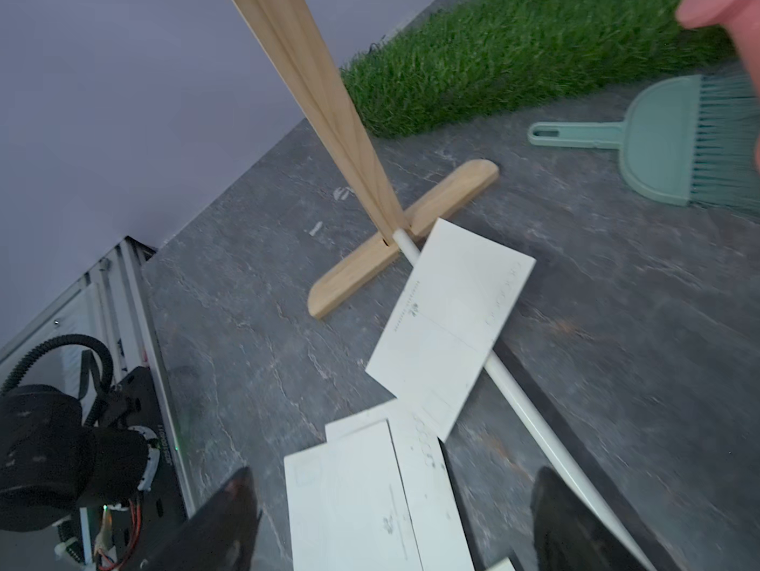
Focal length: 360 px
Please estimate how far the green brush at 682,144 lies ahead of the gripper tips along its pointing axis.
About 247 mm.
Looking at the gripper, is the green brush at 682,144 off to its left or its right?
Right.
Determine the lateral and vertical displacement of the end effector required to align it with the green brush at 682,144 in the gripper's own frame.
232 mm right, 52 mm up.
